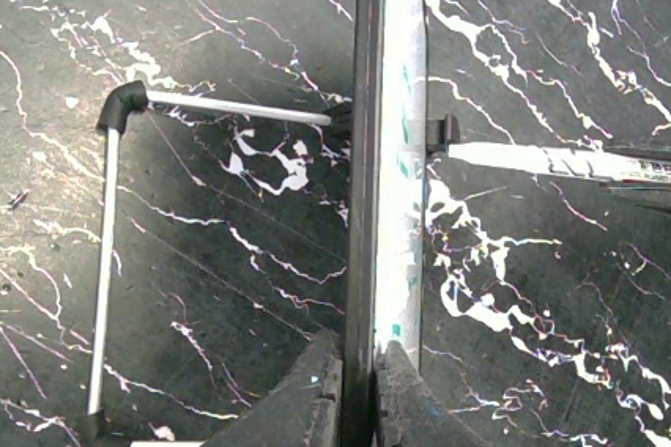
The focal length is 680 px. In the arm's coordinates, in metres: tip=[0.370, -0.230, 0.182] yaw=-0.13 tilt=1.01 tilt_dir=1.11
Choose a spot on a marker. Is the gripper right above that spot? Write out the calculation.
Marker: at (582, 164)
Going straight down, the gripper lands at: (180, 327)
Error right in the picture ≈ 0.116 m
Error up in the picture ≈ 0.062 m
Picture right, in the arm's axes = (cos(yaw), sin(yaw)) = (cos(-0.13), sin(-0.13)) = (0.992, -0.130)
Picture up, in the arm's axes = (-sin(yaw), cos(yaw)) = (0.130, 0.992)
Move = error right × picture right + error up × picture up = 0.116 × (0.992, -0.130) + 0.062 × (0.130, 0.992) = (0.123, 0.046) m
Target = tip + move = (0.370, -0.230) + (0.123, 0.046) = (0.493, -0.184) m
Length of the move = √(0.123² + 0.046²) = 0.131 m
Lined up (within 0.02 m)? 0.131 ≥ 0.02, so no
